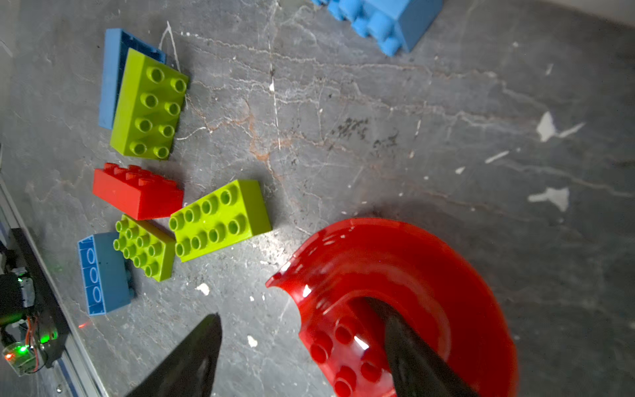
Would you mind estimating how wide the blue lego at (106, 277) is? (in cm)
approximately 4.0 cm
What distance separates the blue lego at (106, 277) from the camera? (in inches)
approximately 7.5 in
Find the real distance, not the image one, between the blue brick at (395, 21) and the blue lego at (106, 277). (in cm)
approximately 26.1 cm
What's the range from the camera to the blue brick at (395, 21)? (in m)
approximately 0.078 m
